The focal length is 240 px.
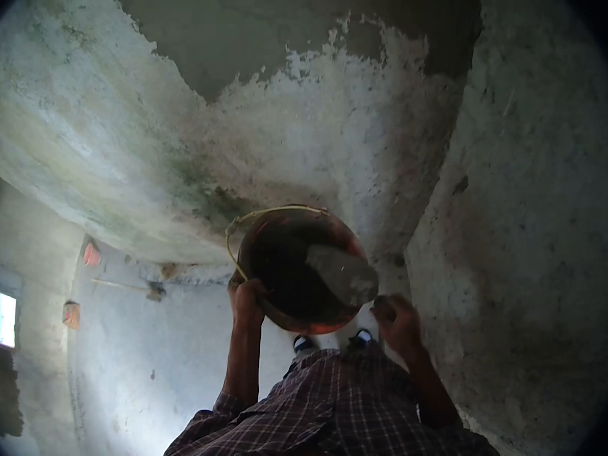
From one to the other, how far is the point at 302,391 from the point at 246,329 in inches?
5.86

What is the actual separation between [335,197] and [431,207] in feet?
1.191

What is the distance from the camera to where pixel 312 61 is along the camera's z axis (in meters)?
0.359

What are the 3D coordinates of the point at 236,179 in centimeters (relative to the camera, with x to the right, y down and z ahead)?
(-20.7, -15.0, 69.5)

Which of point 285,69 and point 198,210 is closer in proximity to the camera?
point 285,69

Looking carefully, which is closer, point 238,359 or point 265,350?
point 238,359

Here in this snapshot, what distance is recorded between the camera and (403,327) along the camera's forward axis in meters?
0.387

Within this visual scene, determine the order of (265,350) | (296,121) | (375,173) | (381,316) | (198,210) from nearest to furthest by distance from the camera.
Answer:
(381,316) < (296,121) < (375,173) < (198,210) < (265,350)

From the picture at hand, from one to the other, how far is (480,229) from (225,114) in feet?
2.130

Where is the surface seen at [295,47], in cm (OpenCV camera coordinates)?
(-1.0, -32.7, 33.3)

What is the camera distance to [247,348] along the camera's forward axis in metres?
0.371

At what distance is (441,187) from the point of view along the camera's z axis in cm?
64.6

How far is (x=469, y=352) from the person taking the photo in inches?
18.74

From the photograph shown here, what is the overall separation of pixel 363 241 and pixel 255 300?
831mm

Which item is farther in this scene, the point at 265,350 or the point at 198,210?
the point at 265,350

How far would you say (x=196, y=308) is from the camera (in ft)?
5.023

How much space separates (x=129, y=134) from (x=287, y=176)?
489 mm

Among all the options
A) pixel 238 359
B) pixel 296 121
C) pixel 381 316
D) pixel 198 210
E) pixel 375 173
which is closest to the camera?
pixel 238 359

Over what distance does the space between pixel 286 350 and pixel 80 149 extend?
4.682 ft

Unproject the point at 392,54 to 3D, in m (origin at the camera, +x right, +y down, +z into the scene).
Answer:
(0.173, -0.325, 0.326)

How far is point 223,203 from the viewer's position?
817 mm

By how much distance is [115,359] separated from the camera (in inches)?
54.77

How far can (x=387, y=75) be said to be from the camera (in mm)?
374
